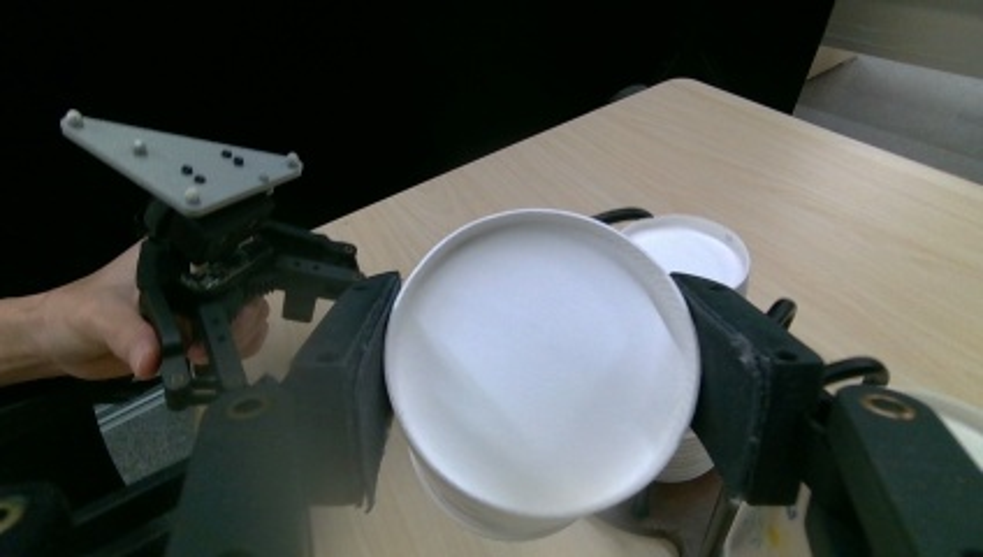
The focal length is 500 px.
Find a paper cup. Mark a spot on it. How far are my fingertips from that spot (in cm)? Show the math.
Where the fingertips would meet: pixel (530, 316), depth: about 11.2 cm
Paper cup: pixel (543, 353), depth: about 8.4 cm
Ahead = object depth - fingertip depth = 8.4 - 11.2 = -2.8 cm
Right of the fingertips: about 0.0 cm
Down from the fingertips: about 0.4 cm
Distance = sqrt(ahead^2 + right^2 + down^2) = sqrt((-2.8)^2 + 0.0^2 + 0.4^2) = 2.8 cm
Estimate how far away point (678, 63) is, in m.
1.14
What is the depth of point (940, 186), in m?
0.39
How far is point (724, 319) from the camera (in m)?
0.08
